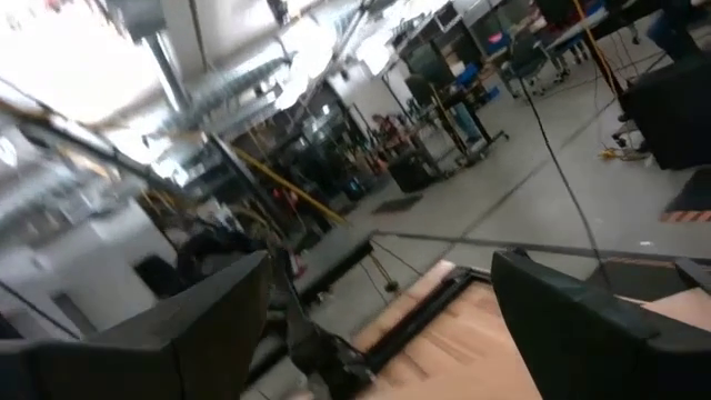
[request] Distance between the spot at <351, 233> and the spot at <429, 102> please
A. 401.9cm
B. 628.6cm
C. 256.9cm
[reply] A. 401.9cm
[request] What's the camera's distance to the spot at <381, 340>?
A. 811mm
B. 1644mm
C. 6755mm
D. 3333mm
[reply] A. 811mm
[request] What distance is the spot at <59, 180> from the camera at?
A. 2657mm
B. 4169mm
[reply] B. 4169mm
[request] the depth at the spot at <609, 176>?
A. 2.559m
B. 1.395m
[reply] A. 2.559m
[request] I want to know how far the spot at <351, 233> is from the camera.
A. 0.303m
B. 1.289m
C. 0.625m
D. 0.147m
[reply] B. 1.289m
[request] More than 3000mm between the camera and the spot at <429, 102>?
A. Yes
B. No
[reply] A. Yes
